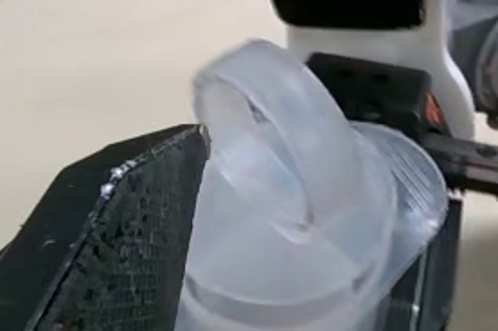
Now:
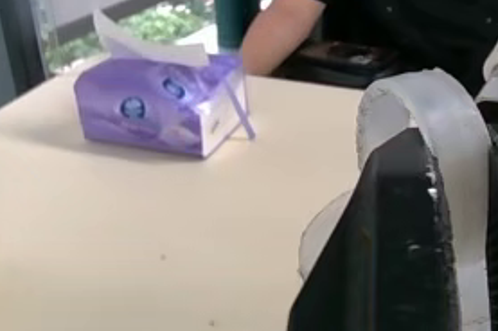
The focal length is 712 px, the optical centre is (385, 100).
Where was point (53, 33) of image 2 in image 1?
out of view
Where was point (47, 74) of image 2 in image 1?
out of view
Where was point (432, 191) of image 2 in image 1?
on the gripper
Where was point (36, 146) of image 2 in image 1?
out of view
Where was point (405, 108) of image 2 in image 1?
moved
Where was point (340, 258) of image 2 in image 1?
on the gripper
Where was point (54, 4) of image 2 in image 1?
out of view
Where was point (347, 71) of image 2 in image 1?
out of view
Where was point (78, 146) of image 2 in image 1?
out of view
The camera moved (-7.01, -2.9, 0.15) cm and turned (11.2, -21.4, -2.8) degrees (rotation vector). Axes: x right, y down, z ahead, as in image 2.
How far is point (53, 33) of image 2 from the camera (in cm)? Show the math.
Match in image 1: out of view, so can't triangulate
Depth by eye: about 100.3 cm
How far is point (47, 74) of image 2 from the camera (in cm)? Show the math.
Match in image 1: out of view, so can't triangulate
Depth by eye: about 100.1 cm
